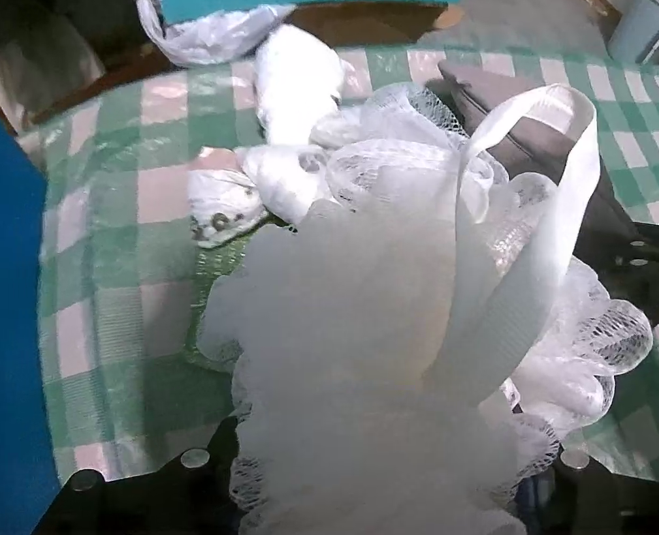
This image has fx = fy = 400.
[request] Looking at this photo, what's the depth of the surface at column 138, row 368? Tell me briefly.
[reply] The surface at column 138, row 368 has a depth from the camera of 16.7 centimeters.
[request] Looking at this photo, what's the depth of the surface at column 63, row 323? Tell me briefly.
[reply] The surface at column 63, row 323 has a depth from the camera of 17.5 centimeters.
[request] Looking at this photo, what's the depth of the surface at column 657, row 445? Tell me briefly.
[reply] The surface at column 657, row 445 has a depth from the camera of 17.0 centimeters.
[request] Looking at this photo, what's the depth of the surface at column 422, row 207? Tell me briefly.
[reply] The surface at column 422, row 207 has a depth from the camera of 11.3 centimeters.
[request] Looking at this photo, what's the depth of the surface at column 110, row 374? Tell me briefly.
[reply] The surface at column 110, row 374 has a depth from the camera of 16.2 centimeters.
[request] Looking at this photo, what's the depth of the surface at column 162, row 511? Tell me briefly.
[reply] The surface at column 162, row 511 has a depth from the camera of 6.1 centimeters.
